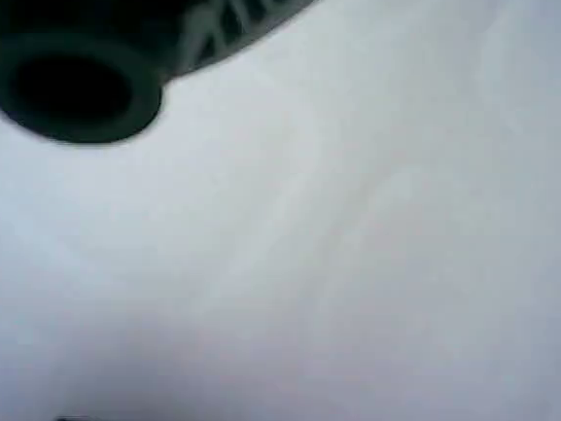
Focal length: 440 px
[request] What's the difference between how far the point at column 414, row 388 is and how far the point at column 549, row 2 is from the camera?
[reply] 37 millimeters
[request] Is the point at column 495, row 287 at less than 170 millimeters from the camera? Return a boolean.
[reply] false
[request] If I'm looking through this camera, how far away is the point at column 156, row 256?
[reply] 208 millimeters
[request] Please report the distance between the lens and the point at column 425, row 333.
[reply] 217 millimeters
